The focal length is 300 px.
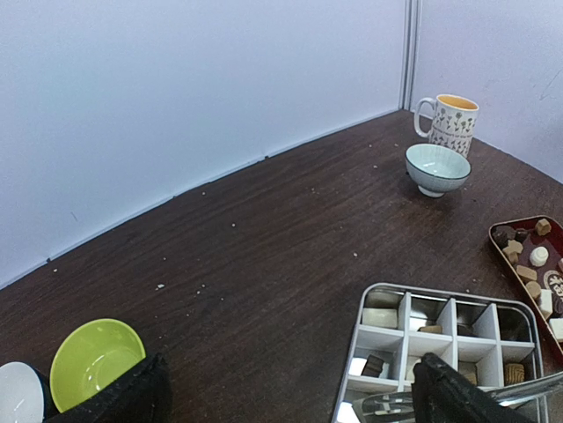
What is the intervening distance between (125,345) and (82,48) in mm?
403

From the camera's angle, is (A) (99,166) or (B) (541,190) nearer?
(A) (99,166)

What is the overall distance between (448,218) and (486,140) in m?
0.42

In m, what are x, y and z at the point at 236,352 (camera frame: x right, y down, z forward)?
(-0.054, 0.134, 0.278)

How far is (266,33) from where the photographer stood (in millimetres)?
468

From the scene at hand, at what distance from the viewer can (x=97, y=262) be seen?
0.38 m

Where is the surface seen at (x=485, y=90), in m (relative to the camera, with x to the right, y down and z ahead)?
(0.493, -0.326, 0.584)

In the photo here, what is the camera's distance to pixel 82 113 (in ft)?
1.16

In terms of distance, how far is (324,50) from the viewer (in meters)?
0.56

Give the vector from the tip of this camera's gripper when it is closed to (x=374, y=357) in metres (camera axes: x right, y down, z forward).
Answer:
(0.075, 0.069, 0.144)

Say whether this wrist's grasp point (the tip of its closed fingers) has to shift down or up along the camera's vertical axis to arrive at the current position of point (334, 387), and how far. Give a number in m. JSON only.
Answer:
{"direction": "down", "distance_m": 0.103}

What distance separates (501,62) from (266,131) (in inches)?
23.25

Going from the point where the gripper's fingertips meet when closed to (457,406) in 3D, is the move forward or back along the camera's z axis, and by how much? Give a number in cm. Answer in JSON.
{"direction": "back", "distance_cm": 3.2}

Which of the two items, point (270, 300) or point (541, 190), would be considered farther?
point (541, 190)

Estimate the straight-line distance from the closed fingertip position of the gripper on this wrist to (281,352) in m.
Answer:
0.20

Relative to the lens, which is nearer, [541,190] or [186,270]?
[186,270]

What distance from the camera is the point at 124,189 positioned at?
457 mm

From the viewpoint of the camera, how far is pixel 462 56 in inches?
23.31

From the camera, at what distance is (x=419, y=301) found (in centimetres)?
26.4

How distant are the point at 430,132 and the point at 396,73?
30.0 centimetres

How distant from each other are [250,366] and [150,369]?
8.20 inches

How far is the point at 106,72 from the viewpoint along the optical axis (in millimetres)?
348

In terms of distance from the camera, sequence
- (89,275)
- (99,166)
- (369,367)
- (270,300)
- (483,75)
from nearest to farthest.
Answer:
(369,367)
(270,300)
(89,275)
(99,166)
(483,75)

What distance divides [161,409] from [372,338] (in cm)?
20.0

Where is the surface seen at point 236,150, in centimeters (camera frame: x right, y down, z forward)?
(-10.3, -13.6, 55.9)

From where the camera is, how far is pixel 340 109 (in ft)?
2.20

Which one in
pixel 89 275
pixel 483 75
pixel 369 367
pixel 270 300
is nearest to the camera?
pixel 369 367
